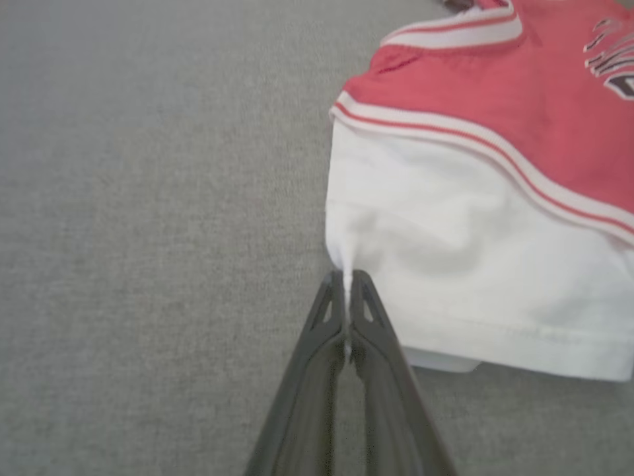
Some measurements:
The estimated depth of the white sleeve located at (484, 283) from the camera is one hundred fourteen millimetres.
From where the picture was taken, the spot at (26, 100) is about one hundred eighty-three millimetres away.
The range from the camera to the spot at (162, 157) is one hundred fifty-three millimetres.
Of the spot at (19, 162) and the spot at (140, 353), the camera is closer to the spot at (140, 353).
